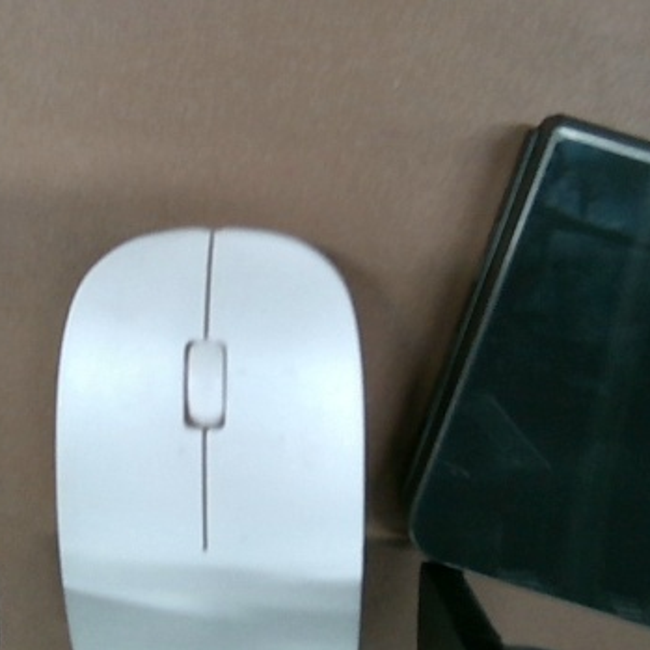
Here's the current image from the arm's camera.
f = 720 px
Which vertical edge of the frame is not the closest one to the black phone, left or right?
left
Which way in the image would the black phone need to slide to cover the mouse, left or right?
left
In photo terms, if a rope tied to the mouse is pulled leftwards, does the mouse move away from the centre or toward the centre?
away from the centre
